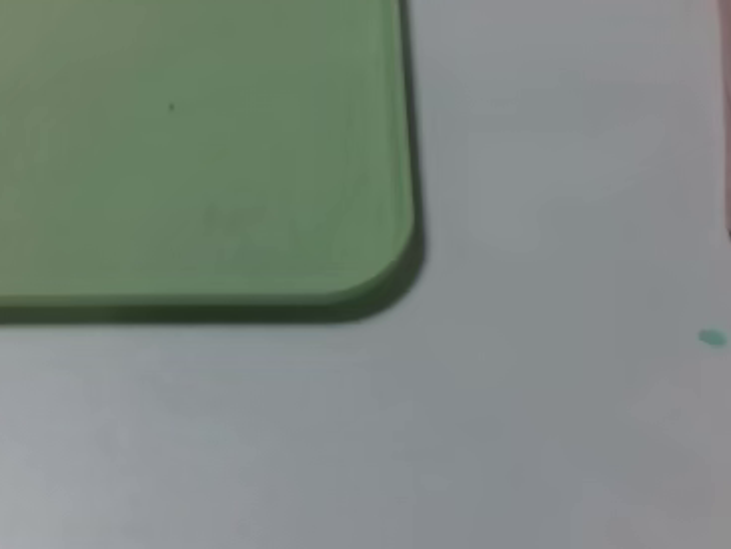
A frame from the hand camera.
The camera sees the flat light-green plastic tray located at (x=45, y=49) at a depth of 45cm.
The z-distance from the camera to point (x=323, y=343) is 40cm.
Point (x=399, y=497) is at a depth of 37cm.
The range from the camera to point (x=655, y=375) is 40cm.
